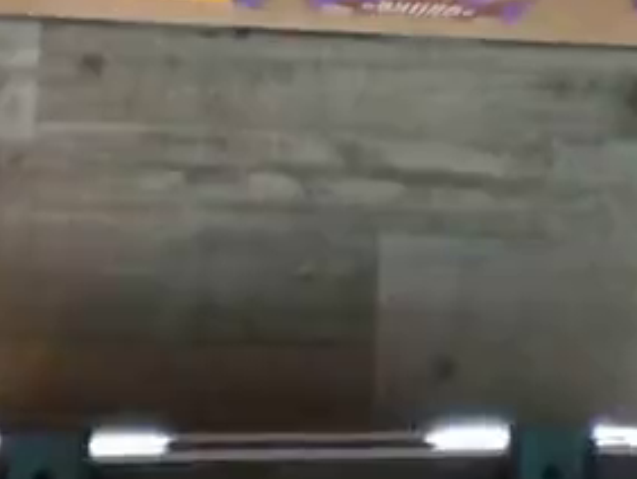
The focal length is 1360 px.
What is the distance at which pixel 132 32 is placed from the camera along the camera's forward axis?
3.216ft

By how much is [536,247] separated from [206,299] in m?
0.243

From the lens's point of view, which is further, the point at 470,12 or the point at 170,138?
the point at 170,138

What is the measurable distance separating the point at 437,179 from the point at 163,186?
19.8 cm

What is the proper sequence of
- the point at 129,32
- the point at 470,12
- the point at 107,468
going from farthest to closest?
the point at 129,32, the point at 470,12, the point at 107,468

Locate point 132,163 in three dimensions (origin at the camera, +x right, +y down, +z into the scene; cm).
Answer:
(-13.3, -5.4, 98.3)

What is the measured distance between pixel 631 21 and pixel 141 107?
35.3 cm

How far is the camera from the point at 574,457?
2.102ft

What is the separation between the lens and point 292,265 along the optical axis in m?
0.988

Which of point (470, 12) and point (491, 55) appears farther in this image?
point (491, 55)

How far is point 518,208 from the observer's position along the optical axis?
0.992m

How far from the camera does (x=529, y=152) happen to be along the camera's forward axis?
3.253 ft

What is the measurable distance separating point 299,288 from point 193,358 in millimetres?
90

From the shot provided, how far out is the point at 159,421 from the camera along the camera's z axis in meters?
0.987

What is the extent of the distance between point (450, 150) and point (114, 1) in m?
0.264

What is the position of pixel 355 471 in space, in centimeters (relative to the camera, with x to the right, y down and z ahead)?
(1.8, 11.2, 66.9)

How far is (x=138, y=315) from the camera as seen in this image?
98.5 centimetres

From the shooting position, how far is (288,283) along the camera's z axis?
988 mm

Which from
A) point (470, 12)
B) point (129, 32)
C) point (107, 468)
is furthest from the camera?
point (129, 32)

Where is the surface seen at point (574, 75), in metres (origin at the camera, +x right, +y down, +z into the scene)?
(0.189, -0.121, 0.991)

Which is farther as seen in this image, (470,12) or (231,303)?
(231,303)

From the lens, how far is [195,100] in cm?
98.4

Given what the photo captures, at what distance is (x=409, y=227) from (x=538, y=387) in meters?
0.151
